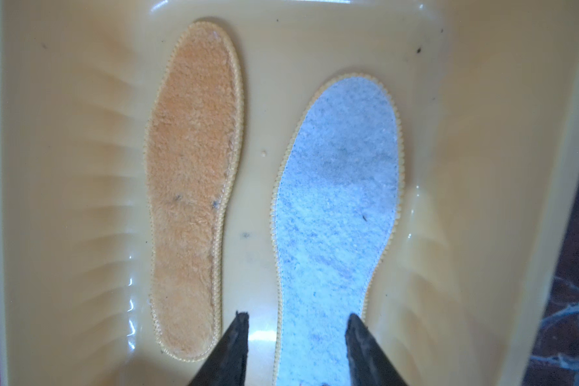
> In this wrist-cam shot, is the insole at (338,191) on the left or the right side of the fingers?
Right, that's it.
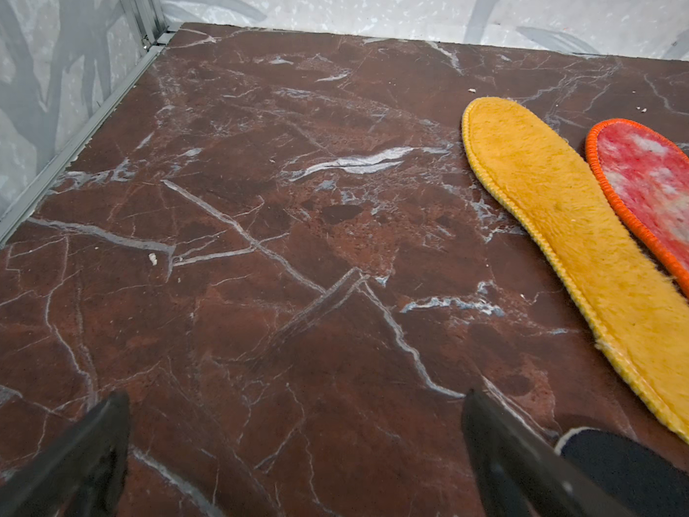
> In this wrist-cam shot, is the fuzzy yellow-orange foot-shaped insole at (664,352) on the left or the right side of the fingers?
Right, that's it.
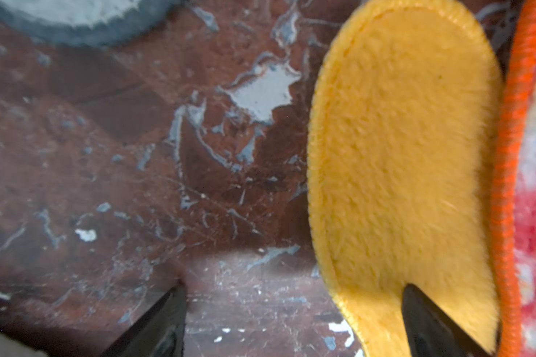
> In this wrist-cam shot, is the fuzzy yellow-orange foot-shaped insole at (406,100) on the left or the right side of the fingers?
Right, that's it.
